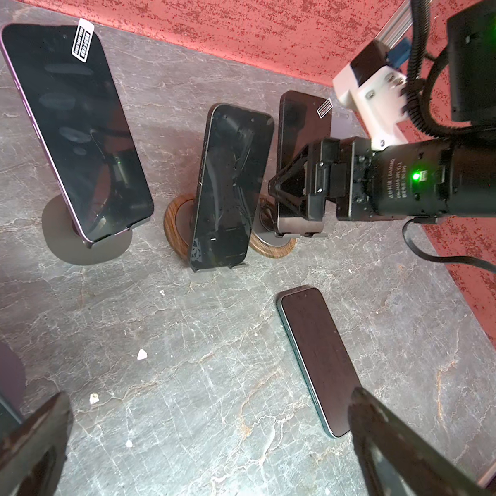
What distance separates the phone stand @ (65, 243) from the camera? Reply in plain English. About 26.9 cm.
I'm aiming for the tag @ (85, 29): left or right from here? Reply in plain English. Hmm, left.
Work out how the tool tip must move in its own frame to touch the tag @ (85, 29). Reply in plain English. Go 9.1 cm to the left, 13.0 cm up and 19.7 cm forward.
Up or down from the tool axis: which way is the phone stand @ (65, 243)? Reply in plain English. Move down.
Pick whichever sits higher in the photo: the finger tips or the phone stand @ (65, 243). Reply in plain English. The phone stand @ (65, 243) is higher in the photo.
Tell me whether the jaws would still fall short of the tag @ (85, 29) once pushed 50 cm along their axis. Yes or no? no
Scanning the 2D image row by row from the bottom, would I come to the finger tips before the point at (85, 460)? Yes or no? No.
